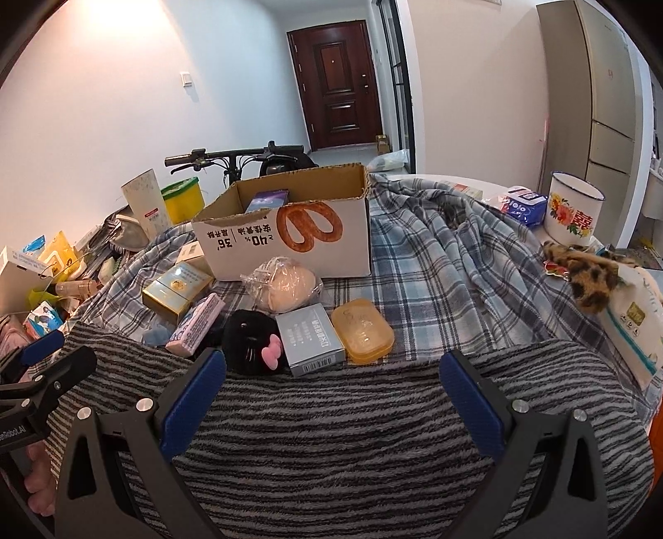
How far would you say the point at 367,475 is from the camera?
11.5 centimetres

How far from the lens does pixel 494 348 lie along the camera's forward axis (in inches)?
7.03

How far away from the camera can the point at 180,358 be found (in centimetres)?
20.5

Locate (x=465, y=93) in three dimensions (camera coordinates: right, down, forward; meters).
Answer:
(0.793, -1.070, 1.041)

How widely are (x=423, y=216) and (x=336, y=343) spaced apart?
24.9 cm

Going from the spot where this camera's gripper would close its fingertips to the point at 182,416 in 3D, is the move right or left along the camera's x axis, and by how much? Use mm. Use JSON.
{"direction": "left", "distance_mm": 52}

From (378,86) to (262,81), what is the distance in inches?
77.65

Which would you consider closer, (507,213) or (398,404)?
(398,404)

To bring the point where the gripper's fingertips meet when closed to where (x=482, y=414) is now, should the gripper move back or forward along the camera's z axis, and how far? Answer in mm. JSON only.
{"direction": "back", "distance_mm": 65}

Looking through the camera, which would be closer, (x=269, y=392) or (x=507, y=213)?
(x=269, y=392)

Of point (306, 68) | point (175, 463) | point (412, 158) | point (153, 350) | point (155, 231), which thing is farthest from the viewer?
point (306, 68)

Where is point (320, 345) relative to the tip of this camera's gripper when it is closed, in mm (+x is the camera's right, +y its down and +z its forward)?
(-9, 20, 76)

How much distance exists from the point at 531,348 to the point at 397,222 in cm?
26.4

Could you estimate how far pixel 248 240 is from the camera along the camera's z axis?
10.94 inches

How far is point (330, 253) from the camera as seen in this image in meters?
0.27

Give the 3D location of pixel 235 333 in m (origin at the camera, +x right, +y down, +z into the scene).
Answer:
(-0.081, 0.048, 0.203)

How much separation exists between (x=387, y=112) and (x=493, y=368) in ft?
12.05

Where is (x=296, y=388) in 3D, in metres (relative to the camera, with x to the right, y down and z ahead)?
(-0.027, 0.088, 0.187)

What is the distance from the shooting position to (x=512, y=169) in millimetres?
1272

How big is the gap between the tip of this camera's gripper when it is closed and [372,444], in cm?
7.4

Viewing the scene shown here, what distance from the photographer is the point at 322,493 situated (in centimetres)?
11.4

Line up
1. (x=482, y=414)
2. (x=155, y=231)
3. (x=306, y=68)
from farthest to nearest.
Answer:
(x=306, y=68) > (x=155, y=231) > (x=482, y=414)

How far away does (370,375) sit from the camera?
0.19m

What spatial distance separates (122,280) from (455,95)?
1690mm

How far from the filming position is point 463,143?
1.25 m

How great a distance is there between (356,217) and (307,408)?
0.17 m

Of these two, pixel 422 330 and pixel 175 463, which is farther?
pixel 422 330
